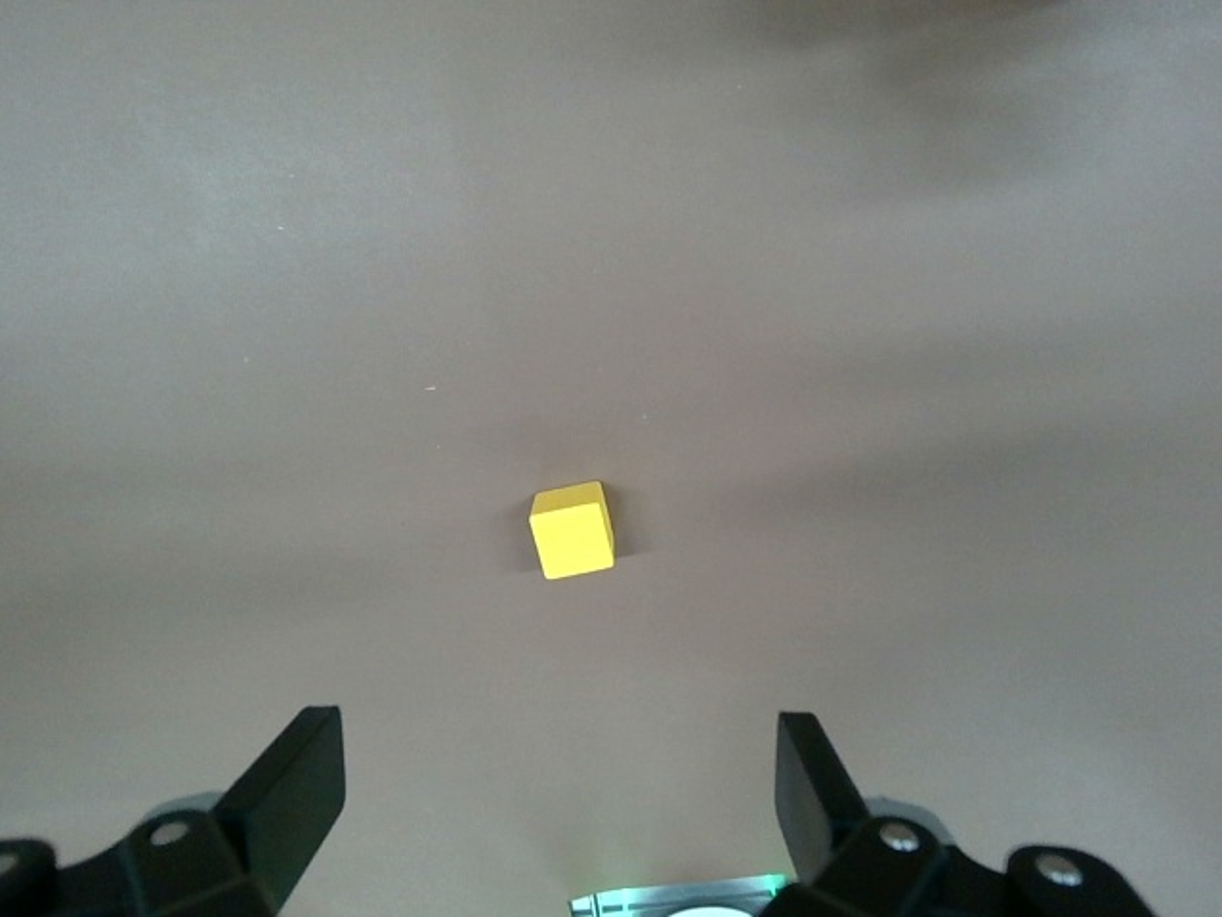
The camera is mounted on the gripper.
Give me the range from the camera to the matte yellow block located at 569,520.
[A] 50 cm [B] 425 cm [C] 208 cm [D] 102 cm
A
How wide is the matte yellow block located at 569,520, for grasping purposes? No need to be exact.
5 cm.
